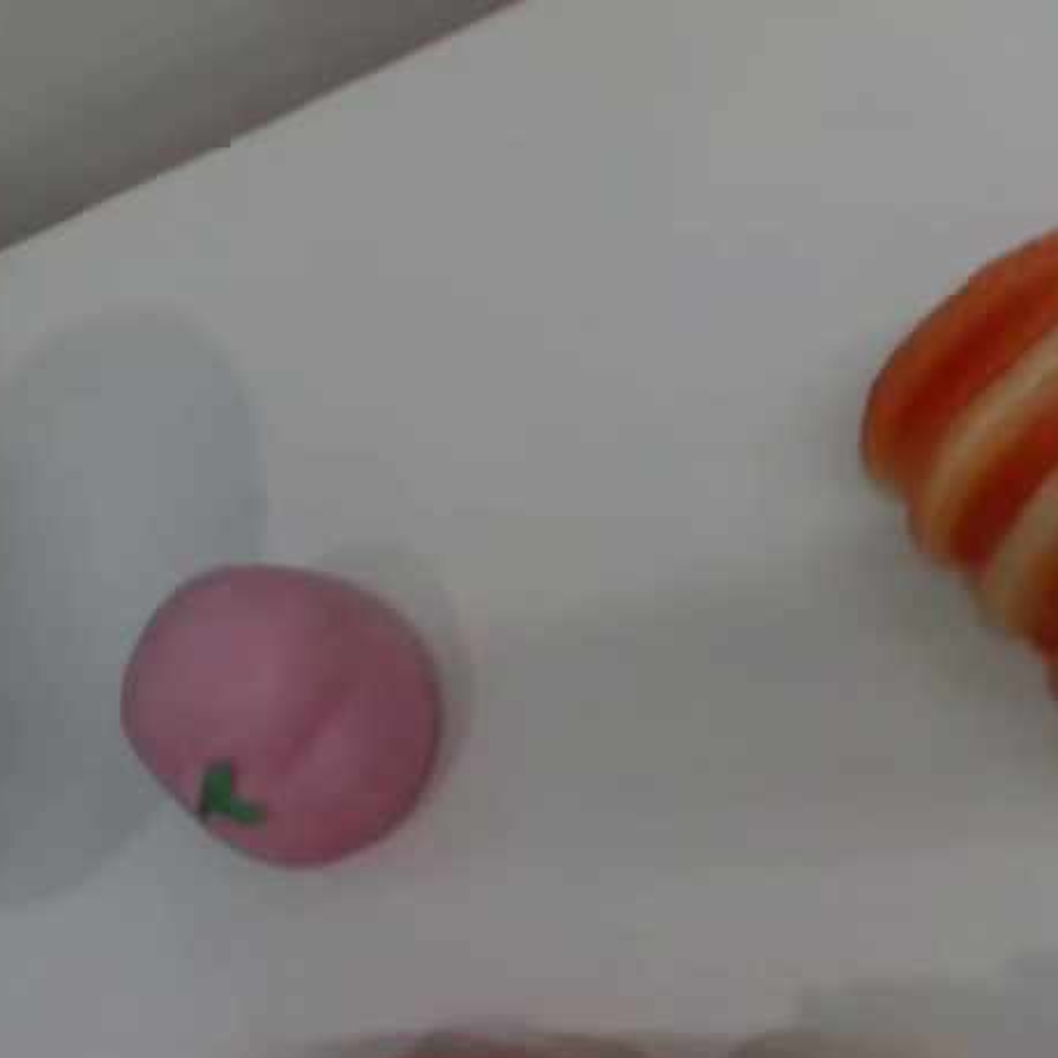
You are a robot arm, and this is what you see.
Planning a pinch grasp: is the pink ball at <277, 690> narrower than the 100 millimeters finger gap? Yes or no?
yes
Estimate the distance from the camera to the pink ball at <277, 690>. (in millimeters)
about 261 millimeters
